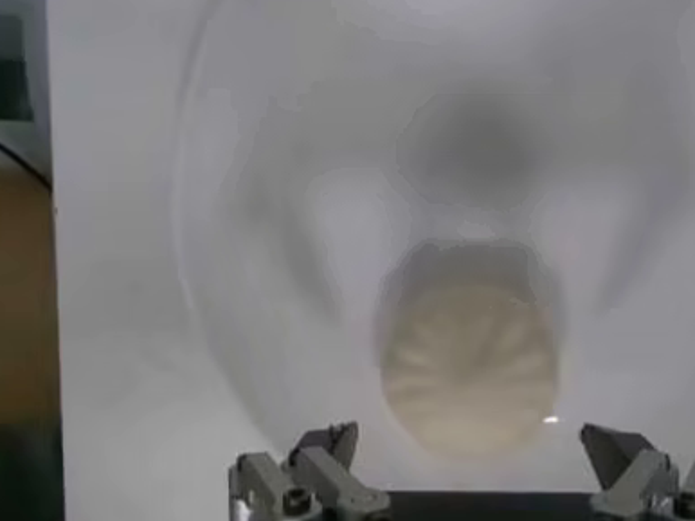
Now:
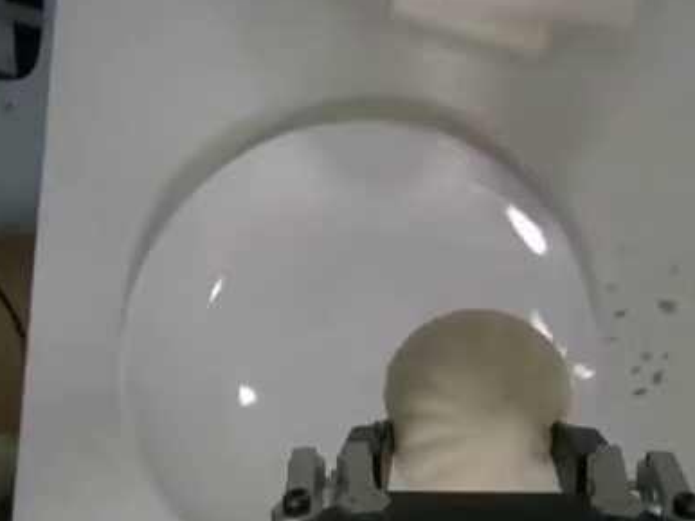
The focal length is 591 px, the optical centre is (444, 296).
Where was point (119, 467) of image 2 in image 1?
[192, 377]
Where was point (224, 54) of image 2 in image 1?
out of view
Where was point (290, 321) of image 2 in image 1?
[413, 157]
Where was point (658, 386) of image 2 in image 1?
out of view
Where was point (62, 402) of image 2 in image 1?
[107, 288]
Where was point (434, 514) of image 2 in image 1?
on the gripper
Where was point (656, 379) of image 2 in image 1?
out of view
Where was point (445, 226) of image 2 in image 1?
out of view
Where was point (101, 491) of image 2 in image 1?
[171, 410]
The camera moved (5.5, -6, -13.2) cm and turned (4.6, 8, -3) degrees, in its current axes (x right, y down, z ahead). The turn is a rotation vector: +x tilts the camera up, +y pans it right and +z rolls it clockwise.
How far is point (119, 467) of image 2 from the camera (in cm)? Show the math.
Same point in image 1: (192, 377)
Lens distortion: small
Corrected for the turn = (192, 377) rotated by (-4.6, -8, 3) degrees = (77, 417)
Parallax in y = 417 - 467 = -50 px
Pixels from centre = 417 - 296 = 121 px
Depth = (focal length × move down - pixels from centre × move ahead) / parallax = (591 × (-6) - 121 × (-13.2)) / (-50) = (-3546 - (-1597.2)) / (-50) = -1948.8 / (-50) = 39.0 cm
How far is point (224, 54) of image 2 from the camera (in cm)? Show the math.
Same point in image 1: out of view, so can't triangulate
Depth ≈ 38.5 cm
